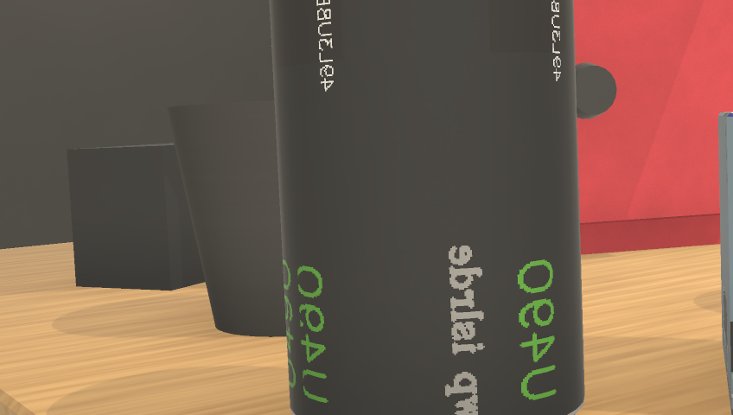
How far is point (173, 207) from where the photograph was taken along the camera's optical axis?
49.6 cm

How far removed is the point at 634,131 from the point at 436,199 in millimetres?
346

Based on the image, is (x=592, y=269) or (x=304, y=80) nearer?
(x=304, y=80)

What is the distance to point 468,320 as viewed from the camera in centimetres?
22.7

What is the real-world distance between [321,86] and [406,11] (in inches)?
1.00

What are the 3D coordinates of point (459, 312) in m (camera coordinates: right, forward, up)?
(0.020, 0.227, -0.023)

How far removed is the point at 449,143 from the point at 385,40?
0.085 feet

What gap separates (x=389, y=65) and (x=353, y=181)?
0.087ft

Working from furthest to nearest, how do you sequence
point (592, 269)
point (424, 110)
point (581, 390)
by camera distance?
point (592, 269)
point (581, 390)
point (424, 110)

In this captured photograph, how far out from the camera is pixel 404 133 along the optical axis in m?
0.224

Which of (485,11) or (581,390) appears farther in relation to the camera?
(581,390)

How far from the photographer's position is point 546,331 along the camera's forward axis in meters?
0.236

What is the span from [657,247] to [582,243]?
0.044 metres

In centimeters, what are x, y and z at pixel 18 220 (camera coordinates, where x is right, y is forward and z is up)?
(-29.4, 88.4, -1.1)

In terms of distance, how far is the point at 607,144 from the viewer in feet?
1.780

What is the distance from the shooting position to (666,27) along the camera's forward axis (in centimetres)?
54.6

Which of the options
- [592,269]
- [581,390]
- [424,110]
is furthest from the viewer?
[592,269]

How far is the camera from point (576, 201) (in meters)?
0.248

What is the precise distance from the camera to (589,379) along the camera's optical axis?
294mm

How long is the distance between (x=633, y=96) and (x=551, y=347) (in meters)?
0.333

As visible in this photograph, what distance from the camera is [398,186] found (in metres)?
0.226

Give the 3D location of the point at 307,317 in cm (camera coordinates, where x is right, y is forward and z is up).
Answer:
(-1.4, 24.3, -2.6)

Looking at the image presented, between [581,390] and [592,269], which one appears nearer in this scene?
[581,390]
